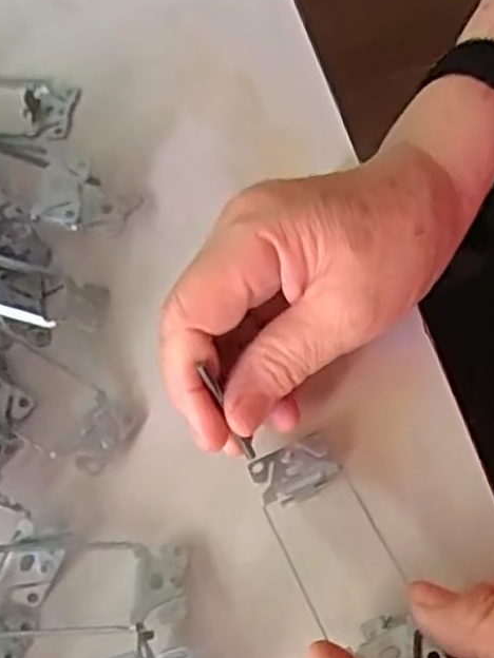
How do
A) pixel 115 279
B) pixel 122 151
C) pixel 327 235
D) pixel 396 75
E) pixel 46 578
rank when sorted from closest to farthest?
1. pixel 327 235
2. pixel 46 578
3. pixel 115 279
4. pixel 122 151
5. pixel 396 75

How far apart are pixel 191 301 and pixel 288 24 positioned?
0.802 feet

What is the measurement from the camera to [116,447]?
322mm

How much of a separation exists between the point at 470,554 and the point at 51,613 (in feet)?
0.547

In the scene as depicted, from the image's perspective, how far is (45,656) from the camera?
29.0 centimetres

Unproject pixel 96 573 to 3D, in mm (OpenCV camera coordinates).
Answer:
(-59, 97, 297)

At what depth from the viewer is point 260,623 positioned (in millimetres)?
282

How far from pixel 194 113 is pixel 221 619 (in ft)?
0.836

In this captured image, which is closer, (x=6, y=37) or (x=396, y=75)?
(x=6, y=37)

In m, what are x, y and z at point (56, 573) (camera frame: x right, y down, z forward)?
(-0.075, 0.098, 0.301)

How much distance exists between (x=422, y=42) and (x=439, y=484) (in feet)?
2.655

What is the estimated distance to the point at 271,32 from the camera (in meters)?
0.442

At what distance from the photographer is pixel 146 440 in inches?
12.89

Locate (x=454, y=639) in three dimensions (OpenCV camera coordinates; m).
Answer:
(0.067, 0.101, 0.227)

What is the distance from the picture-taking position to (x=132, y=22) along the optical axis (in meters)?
0.442

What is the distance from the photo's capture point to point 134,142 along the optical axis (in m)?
0.403

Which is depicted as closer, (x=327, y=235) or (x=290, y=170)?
(x=327, y=235)

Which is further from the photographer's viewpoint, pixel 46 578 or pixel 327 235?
pixel 46 578

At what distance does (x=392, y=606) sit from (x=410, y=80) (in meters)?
0.849

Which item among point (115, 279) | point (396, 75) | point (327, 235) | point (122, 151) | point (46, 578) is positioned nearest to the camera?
point (327, 235)

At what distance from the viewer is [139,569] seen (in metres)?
0.288

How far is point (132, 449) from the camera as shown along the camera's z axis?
1.070 feet

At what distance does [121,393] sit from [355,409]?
0.340 feet
